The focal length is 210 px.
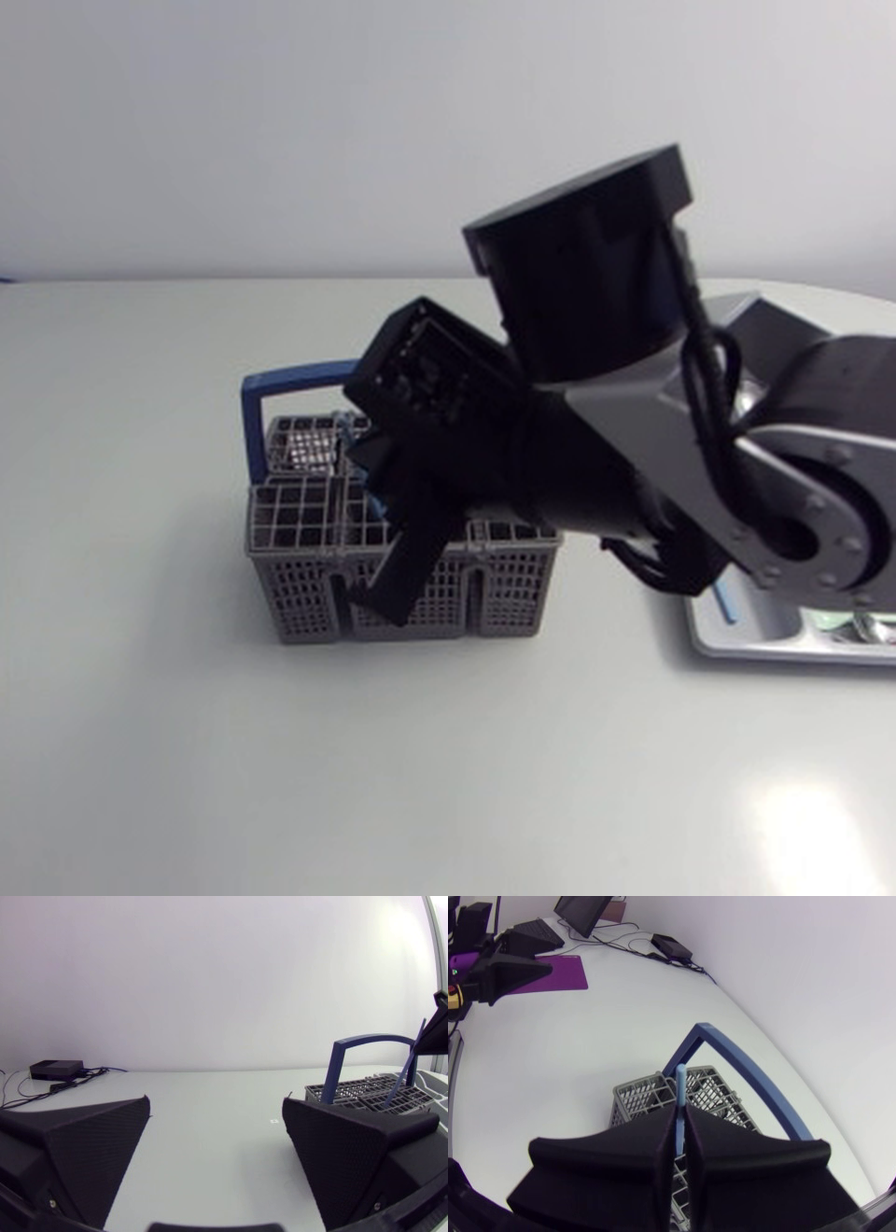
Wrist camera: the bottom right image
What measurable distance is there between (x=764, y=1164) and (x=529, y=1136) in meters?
0.318

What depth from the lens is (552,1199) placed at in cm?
3.0

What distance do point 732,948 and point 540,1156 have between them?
922 millimetres

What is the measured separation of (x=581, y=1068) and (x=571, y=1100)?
7.1 cm

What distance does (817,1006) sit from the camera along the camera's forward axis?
0.530 m

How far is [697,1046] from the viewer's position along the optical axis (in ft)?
0.686

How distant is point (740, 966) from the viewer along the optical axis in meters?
0.752

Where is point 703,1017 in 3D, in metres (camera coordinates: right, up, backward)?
(0.094, 0.139, -0.625)

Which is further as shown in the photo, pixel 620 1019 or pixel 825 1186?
pixel 620 1019

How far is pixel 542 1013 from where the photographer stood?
1.332 feet

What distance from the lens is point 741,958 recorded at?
2.425 ft

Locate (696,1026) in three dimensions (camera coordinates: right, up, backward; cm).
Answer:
(2.3, 3.5, -19.2)

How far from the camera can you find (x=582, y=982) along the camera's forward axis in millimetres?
536

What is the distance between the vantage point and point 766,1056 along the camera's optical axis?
0.608 m

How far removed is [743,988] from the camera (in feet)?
2.516

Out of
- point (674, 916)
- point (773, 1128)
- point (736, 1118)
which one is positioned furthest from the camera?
point (674, 916)

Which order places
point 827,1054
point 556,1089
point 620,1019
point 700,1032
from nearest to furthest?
point 700,1032
point 556,1089
point 620,1019
point 827,1054

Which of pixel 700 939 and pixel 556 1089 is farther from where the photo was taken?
pixel 700 939

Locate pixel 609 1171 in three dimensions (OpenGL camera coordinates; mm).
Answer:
(-12, -21, -37)

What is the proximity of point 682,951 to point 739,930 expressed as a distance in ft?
0.932

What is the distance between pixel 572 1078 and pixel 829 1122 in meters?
0.686

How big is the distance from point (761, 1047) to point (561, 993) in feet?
1.991
